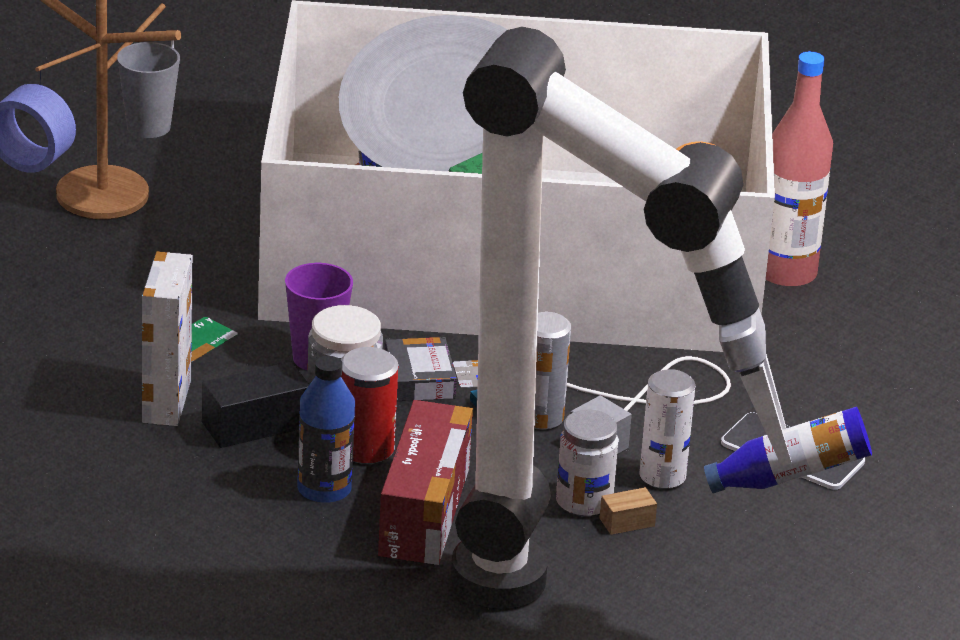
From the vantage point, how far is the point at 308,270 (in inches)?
169.18

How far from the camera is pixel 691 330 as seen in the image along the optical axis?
4.368 meters

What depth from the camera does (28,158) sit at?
14.427 ft

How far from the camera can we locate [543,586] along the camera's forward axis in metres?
3.959

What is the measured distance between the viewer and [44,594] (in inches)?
154.33

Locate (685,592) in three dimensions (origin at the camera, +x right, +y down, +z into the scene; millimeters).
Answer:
(224, 297, 3982)

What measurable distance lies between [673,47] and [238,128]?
588 millimetres

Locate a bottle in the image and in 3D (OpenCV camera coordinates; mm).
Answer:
[326,434], at (-169, 126, 4035)

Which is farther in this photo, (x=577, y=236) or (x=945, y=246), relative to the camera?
(x=945, y=246)

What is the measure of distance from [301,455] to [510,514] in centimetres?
31.0

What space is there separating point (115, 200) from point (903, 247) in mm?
991

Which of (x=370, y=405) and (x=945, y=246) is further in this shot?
(x=945, y=246)

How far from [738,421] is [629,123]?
0.693 meters

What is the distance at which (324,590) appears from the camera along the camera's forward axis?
155.56 inches

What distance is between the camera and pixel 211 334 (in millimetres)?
4355

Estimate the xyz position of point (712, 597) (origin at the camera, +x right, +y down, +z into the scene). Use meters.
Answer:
(0.253, 0.302, 3.977)

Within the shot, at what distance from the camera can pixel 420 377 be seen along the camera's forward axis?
4.252m

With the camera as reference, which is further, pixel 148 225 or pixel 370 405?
pixel 148 225
